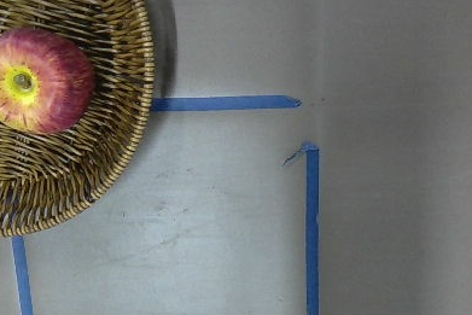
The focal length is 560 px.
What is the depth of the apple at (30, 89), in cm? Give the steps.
Physical size ≈ 6.7 cm
Endpoints: (12, 127), (58, 35)
Size in pixels = sqrt((58 - 12)^2 + (127 - 35)^2) = 103 px
Distance = focal length * physical size / size in pixels = 560 * 6.7 / 103 = 36.4 cm
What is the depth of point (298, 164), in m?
0.429
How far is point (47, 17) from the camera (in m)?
0.399
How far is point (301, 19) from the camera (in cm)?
40.2
